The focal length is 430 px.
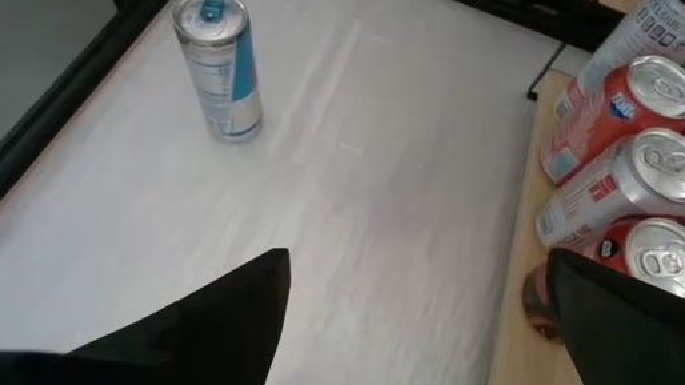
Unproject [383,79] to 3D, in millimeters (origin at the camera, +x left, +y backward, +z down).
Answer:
(-46, -476, -126)

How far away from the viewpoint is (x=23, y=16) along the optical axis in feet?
4.988

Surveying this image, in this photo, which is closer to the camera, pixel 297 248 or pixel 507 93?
pixel 297 248

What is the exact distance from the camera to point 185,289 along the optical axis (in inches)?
14.45

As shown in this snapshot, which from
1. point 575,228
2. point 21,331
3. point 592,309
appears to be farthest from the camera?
point 21,331

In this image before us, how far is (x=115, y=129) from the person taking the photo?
0.422 metres

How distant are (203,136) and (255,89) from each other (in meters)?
0.087

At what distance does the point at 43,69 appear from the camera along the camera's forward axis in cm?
143.7

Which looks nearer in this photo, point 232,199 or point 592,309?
point 592,309

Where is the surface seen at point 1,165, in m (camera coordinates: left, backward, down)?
(0.286, -0.383, -0.022)

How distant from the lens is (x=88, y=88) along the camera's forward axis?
0.432 meters

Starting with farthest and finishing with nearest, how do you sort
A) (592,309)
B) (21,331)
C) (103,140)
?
(103,140), (21,331), (592,309)

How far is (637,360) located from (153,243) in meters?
0.376

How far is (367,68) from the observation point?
48.0 cm

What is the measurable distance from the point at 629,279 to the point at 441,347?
1.005 feet

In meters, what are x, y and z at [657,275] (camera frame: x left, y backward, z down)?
(-0.175, -0.225, 0.046)

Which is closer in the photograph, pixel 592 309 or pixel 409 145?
pixel 592 309

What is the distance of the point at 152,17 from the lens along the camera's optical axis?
1.574 feet

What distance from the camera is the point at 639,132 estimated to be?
26.5 cm

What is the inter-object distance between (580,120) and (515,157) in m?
0.125

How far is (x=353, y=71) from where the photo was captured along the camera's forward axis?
478mm

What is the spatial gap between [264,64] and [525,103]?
297mm

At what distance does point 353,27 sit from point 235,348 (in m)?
0.482
